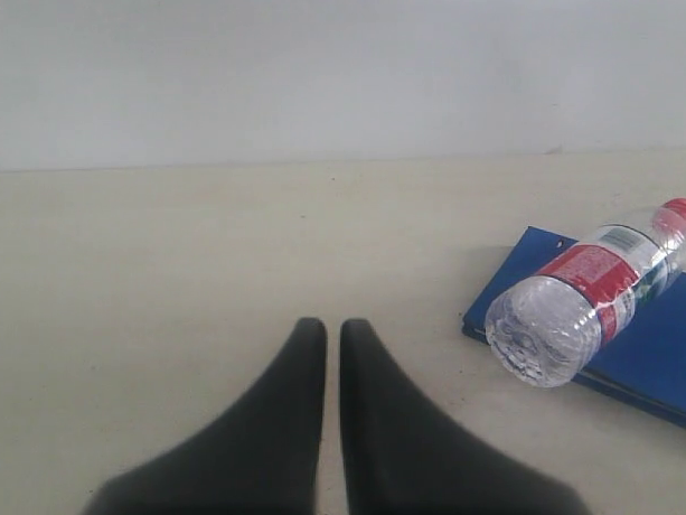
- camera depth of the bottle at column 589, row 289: 12.2 in
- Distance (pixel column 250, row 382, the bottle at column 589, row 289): 8.7 in
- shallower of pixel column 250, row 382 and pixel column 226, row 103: pixel column 250, row 382
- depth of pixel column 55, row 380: 14.9 in
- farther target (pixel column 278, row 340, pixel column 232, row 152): pixel column 232, row 152
